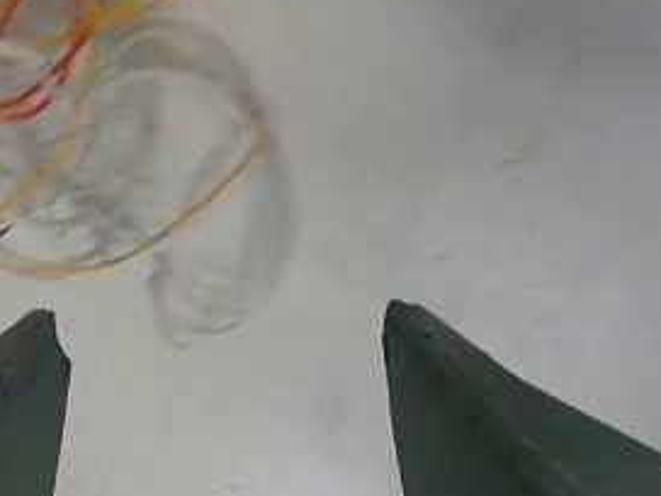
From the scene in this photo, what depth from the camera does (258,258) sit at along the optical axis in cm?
27.6

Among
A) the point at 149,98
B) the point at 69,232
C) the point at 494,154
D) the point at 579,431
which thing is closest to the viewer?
the point at 579,431

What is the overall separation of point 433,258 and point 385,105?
4.3cm

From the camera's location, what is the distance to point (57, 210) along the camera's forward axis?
0.962 feet

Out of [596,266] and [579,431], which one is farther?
[596,266]

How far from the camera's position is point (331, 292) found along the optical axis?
27.2 centimetres

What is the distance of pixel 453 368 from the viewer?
0.117 meters

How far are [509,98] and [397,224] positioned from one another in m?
0.045

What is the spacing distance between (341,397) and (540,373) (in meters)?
0.058

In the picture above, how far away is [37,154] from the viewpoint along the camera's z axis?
28.9cm

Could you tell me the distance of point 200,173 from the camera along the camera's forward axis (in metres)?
0.273

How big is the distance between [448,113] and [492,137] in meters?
0.013

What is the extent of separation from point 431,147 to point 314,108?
33 mm

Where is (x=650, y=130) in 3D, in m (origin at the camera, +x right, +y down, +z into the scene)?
(0.075, -0.028, 0.232)

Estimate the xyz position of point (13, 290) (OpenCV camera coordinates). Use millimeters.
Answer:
(-106, 14, 309)

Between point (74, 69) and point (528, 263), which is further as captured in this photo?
point (74, 69)

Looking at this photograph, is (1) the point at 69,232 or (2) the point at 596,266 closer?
(2) the point at 596,266

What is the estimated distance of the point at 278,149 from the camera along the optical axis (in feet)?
0.865

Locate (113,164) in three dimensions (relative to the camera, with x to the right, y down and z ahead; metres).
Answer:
(-0.066, -0.025, 0.281)

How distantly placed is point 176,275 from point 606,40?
138 millimetres

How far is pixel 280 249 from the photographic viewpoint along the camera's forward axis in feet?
0.895

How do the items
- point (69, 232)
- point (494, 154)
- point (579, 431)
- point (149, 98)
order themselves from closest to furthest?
1. point (579, 431)
2. point (494, 154)
3. point (149, 98)
4. point (69, 232)

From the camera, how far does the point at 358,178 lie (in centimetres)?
25.9
